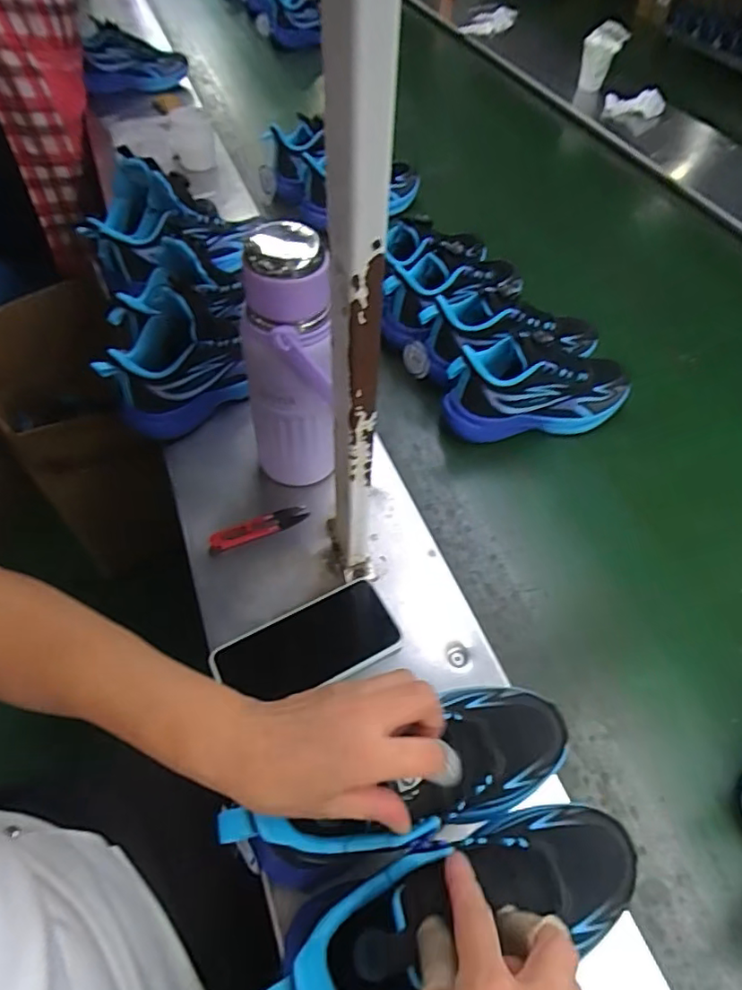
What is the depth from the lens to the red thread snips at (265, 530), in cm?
57.7
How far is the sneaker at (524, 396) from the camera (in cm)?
67.5
